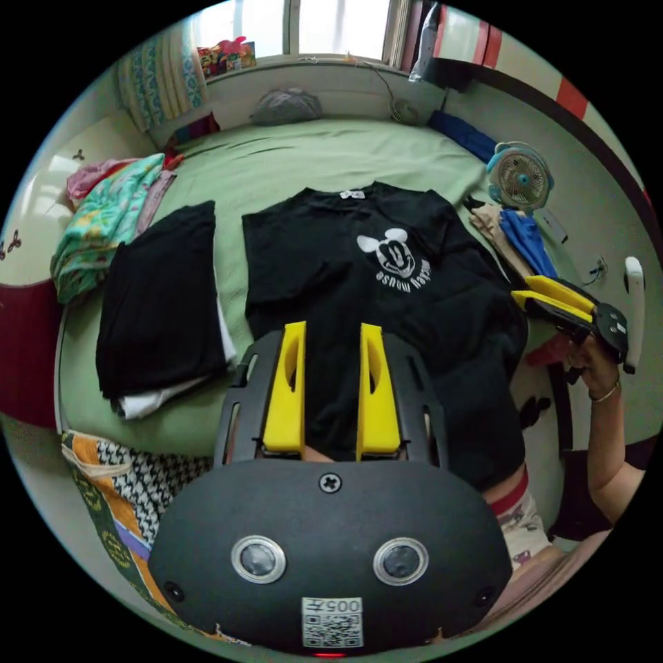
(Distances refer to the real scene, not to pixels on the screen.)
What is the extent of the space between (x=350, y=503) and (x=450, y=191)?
63.1 cm

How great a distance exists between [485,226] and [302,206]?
15.79 inches

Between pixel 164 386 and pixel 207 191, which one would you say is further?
pixel 207 191

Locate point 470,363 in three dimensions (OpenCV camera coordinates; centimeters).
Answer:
(21.0, 4.2, 25.5)

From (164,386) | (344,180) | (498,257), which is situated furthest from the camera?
(344,180)

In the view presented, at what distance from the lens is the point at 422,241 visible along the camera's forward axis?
1.008ft

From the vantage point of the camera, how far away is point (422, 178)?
1.305ft

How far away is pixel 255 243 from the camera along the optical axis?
0.909ft

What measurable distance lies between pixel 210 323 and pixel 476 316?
15.80 inches

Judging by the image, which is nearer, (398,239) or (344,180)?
(398,239)

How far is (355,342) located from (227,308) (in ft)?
0.623

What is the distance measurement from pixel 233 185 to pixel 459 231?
0.546 m

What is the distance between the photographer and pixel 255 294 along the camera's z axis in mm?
255

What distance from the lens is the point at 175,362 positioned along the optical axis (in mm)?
203

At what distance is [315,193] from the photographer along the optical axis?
13.12 inches

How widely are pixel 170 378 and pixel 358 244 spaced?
34.6 centimetres

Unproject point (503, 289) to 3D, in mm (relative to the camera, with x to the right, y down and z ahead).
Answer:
(335, -94, 292)

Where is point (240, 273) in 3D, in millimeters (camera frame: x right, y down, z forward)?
(-146, -99, 272)

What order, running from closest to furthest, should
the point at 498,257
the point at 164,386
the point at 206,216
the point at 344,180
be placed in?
the point at 164,386 → the point at 206,216 → the point at 498,257 → the point at 344,180

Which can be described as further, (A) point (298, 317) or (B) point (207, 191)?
(B) point (207, 191)

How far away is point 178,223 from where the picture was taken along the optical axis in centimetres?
24.4

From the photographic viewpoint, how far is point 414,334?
0.260m

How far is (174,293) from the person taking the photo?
0.216m
